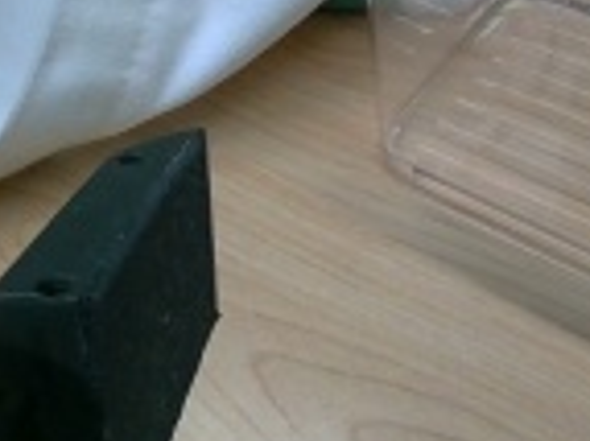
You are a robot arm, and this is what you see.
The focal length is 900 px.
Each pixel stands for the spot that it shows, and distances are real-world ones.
Measure the spot at (x=253, y=372) to the spot at (x=26, y=162), straight line.

8.2 cm

How far is the spot at (x=526, y=364) from where the picture was taken?

20.1 cm

Please give distance of the spot at (x=261, y=286) from the spot at (x=488, y=377).

5.9 cm

What distance separates the spot at (x=398, y=286) from the spot at (x=583, y=405)?

5.1 cm

Depth of the spot at (x=253, y=372) from the viewer?

21.0 cm

Work out whether the spot at (x=261, y=286) or the spot at (x=583, y=405) is the more distant one.

the spot at (x=261, y=286)

Taking 60 cm as the threshold, is the spot at (x=26, y=162) beyond it from the camera? (yes/no)

no

Give me the range from the camera to the spot at (x=488, y=377).

20.1 cm

